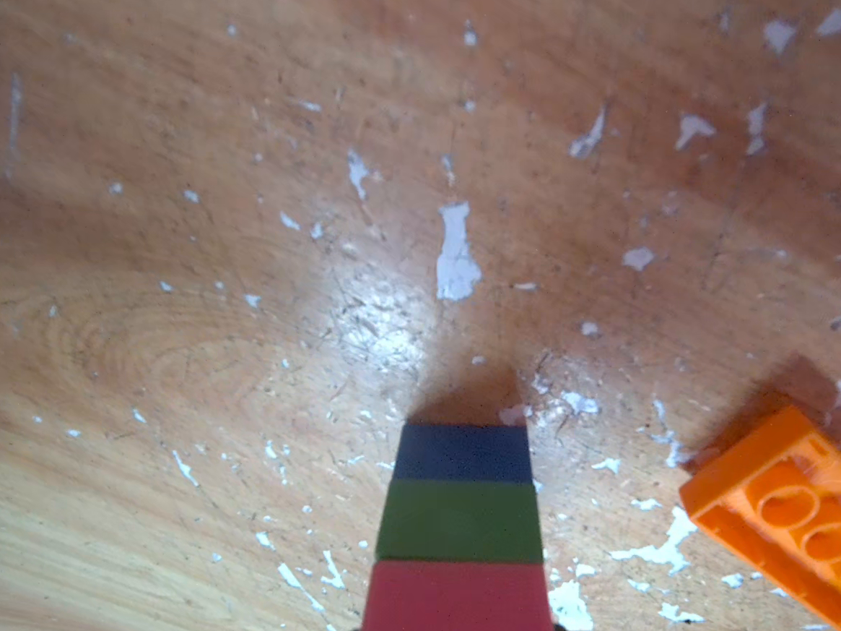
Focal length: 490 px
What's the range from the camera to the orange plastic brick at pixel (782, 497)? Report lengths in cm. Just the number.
11.2
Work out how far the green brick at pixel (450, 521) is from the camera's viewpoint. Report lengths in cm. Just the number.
9.4
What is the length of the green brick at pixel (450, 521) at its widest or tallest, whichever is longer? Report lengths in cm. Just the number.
3.0
